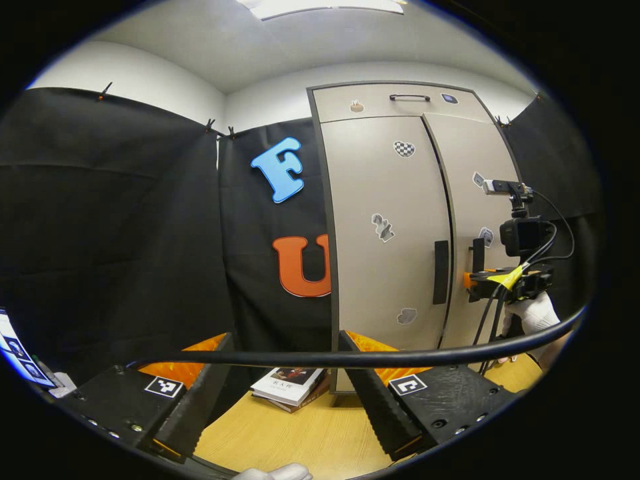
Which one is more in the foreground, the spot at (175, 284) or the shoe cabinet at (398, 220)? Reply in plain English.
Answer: When the spot at (175, 284) and the shoe cabinet at (398, 220) are compared by distance to the camera, the closer is the shoe cabinet at (398, 220).
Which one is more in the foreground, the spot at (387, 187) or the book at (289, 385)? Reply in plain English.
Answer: When the spot at (387, 187) and the book at (289, 385) are compared by distance to the camera, the closer is the spot at (387, 187).
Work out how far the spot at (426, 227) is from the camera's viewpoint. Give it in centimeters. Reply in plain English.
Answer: Along the camera's viewing axis, the spot at (426, 227) is 40.3 cm out.
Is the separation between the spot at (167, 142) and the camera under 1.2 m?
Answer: Yes
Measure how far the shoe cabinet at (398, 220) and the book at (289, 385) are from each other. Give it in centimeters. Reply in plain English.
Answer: Taking depth into account, the shoe cabinet at (398, 220) and the book at (289, 385) are 63.1 cm apart.
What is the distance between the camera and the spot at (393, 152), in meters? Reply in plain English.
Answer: From the lens, the spot at (393, 152) is about 0.407 m away.
